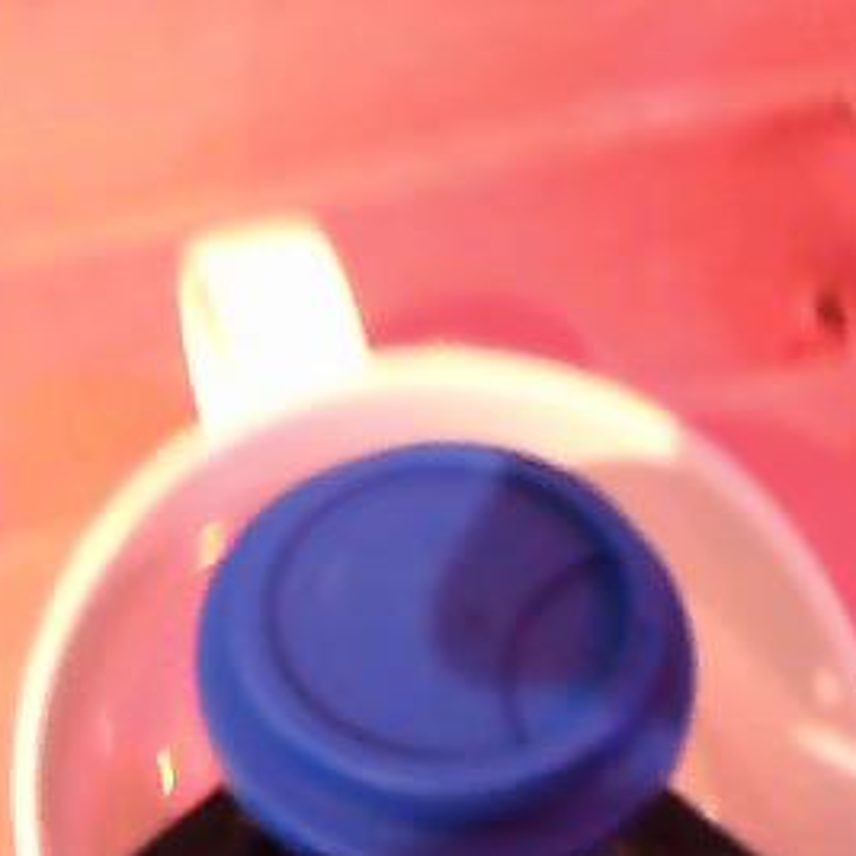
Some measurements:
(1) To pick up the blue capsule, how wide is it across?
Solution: 3.3 cm
